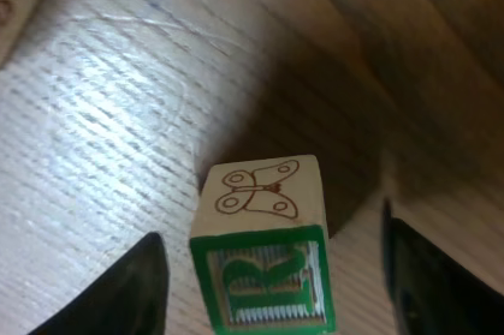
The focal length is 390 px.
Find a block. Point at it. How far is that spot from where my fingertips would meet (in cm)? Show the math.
Where the fingertips would meet: pixel (263, 260), depth ≈ 9.5 cm
Block: pixel (259, 228), depth ≈ 7.8 cm
Ahead = object depth - fingertip depth = 7.8 - 9.5 = -1.7 cm
Right of the fingertips ≈ -0.1 cm
Down from the fingertips ≈ -1.3 cm
Total distance = √(ahead² + right² + down²) = √((-1.7)² + (-0.1)² + (-1.3)²) = 2.1 cm
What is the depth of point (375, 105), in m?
0.10
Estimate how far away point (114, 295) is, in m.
0.07
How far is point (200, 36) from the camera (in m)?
0.09
